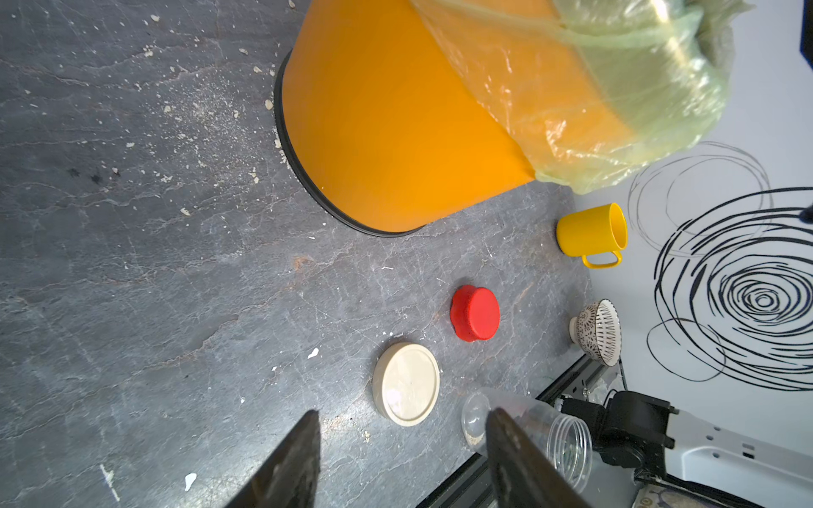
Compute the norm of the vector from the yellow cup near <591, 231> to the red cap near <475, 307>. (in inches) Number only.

12.1

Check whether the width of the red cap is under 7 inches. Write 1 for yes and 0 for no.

1

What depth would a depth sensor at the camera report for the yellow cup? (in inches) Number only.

20.3

